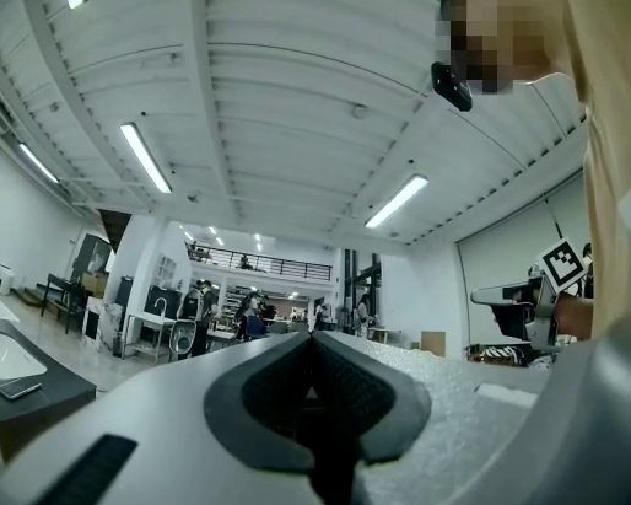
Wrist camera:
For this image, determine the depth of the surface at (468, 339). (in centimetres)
It's 249.0 cm away.
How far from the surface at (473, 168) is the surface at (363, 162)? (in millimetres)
Looks like 1463 mm.
